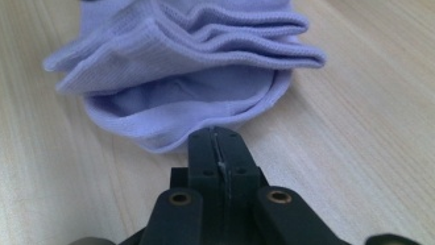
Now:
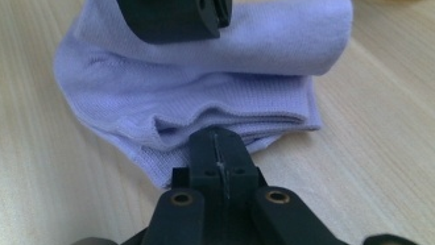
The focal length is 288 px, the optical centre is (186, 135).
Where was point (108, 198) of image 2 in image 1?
[87, 140]
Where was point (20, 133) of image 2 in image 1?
[6, 89]
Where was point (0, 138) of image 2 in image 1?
out of view
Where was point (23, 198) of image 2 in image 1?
[8, 145]
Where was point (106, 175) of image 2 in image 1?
[85, 121]
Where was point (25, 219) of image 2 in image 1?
[10, 163]
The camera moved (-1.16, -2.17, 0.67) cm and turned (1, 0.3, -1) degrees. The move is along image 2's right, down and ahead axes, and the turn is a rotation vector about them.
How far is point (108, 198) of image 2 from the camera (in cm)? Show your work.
Match in image 1: (87, 140)
Lens distortion: small
Without the rotation = (87, 140) rotated by (-1, -0.3, 1) degrees = (85, 143)
Parallax in y = 143 − 198 = -55 px
Pixels from centre = 143 − 135 = 8 px
Depth = (focal length × move down − pixels from centre × move ahead) / parallax = (288 × (-2.17) − 8 × 0.67) / (-55) = (-624.96 − 5.36) / (-55) = -630.32 / (-55) = 11.5 cm
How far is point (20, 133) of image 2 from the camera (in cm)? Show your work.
Match in image 1: (6, 89)
Lens distortion: small
Without the rotation = (6, 89) rotated by (-1, -0.3, 1) degrees = (5, 91)
Parallax in y = 91 − 133 = -42 px
Pixels from centre = 91 − 135 = -44 px
Depth = (focal length × move down − pixels from centre × move ahead) / parallax = (288 × (-2.17) − (-44) × 0.67) / (-42) = (-624.96 − (-29.48)) / (-42) = -595.48 / (-42) = 14.2 cm
